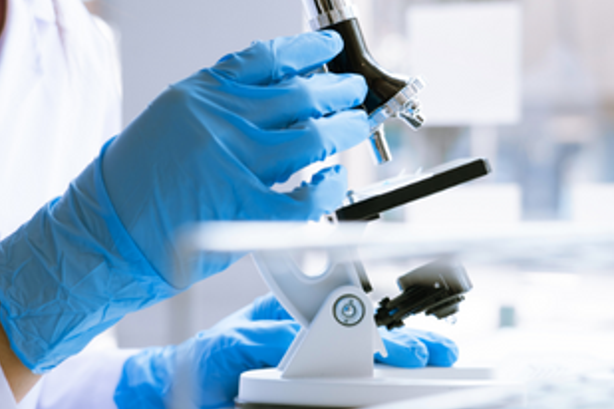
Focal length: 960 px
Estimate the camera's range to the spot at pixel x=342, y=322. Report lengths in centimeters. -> About 40.3 cm
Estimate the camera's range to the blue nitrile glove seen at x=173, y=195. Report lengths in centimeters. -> About 43.1 cm
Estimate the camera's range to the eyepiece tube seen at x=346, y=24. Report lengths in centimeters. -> About 47.0 cm
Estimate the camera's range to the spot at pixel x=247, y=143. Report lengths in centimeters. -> About 44.1 cm
